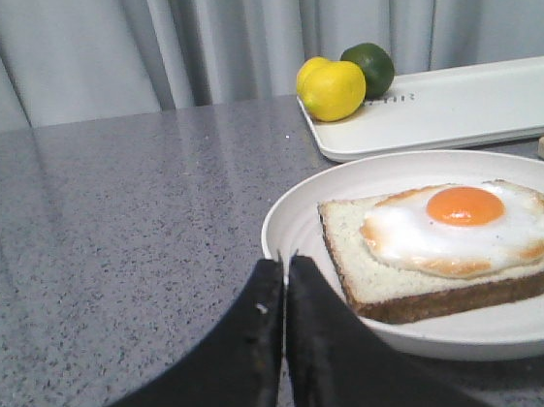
**Question:** The point at (39,297) or the point at (105,399), farther from camera? Return JSON.
**Answer:** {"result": "point at (39,297)"}

**Question:** The point at (256,305) and the point at (466,92): which is further from the camera? Return JSON.
**Answer:** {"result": "point at (466,92)"}

**Question:** please estimate depth for the point at (420,39)
Use centimetres. Return JSON.
**Answer:** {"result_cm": 68.6}

**Question:** Which one's further back, the point at (140,298) or the point at (415,50)? Return JSON.
**Answer:** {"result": "point at (415,50)"}

**Question:** Calculate the distance from the point at (415,50) to the point at (105,399). Use centimetres. Return JSON.
**Answer:** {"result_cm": 63.8}

**Question:** I need the actual distance from the point at (39,297) to the point at (140,298), not the on-screen one. Use centimetres. Return JSON.
**Answer:** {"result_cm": 6.8}

